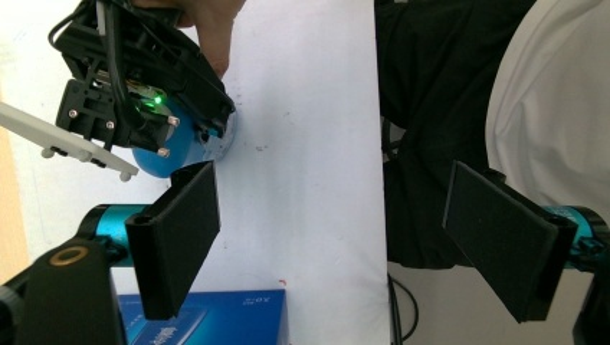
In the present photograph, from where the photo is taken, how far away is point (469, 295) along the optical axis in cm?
110.5

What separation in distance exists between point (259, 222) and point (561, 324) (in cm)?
128.1

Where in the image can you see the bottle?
[170,157]

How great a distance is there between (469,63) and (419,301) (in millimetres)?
945

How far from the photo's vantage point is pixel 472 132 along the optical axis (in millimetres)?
413

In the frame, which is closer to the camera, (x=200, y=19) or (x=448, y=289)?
(x=200, y=19)

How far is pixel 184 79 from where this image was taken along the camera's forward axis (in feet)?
0.592

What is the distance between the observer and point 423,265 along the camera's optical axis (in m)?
0.461

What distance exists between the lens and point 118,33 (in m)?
0.155

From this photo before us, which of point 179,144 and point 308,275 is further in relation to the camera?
point 308,275

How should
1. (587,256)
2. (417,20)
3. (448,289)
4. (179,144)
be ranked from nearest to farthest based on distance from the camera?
1. (587,256)
2. (179,144)
3. (417,20)
4. (448,289)

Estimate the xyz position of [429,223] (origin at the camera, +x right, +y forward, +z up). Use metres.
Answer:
(0.179, 0.450, -0.074)

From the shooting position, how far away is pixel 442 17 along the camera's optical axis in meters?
0.433

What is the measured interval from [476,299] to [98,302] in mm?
1310

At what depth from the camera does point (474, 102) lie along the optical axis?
1.336 feet

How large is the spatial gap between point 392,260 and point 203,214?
0.449m

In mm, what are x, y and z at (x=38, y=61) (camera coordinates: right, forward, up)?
(-358, 416, 150)

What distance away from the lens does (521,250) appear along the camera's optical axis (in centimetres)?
7.4
